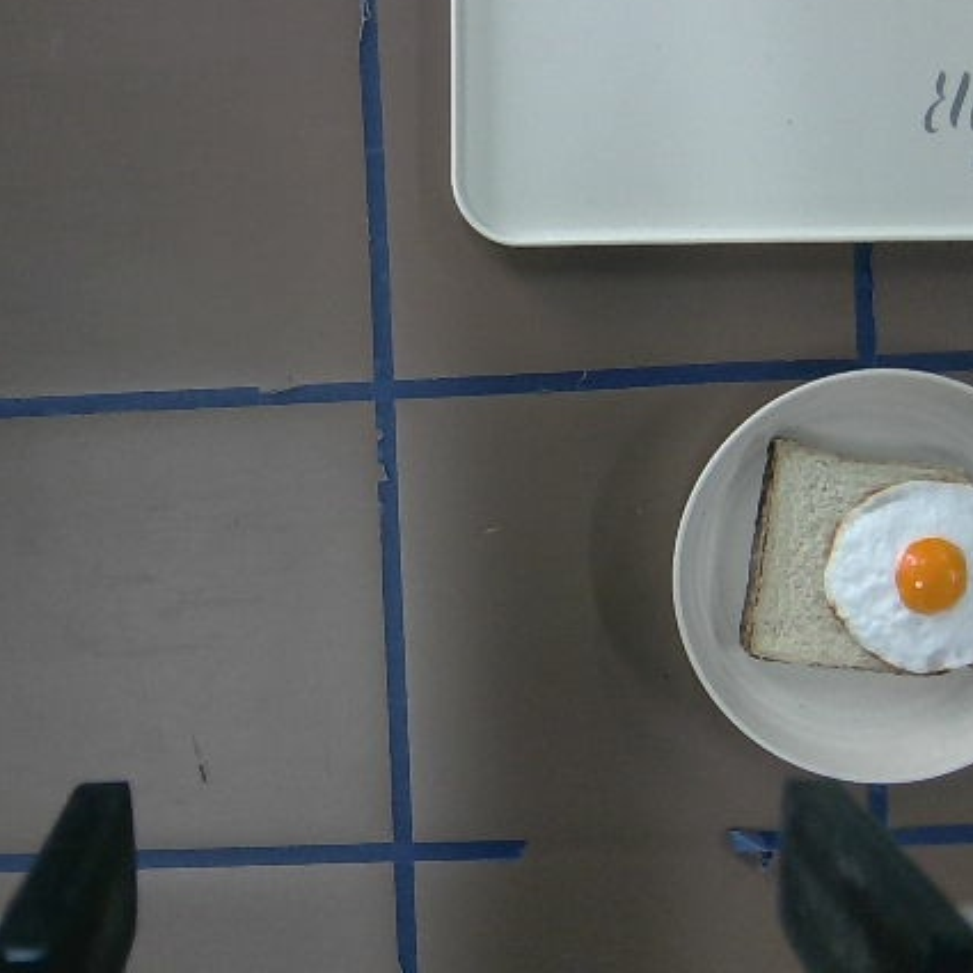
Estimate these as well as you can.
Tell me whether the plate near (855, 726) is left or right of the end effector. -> right
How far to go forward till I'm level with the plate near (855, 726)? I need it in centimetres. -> 35.3
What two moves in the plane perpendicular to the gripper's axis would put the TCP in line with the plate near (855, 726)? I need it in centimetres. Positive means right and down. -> [23.0, 12.9]
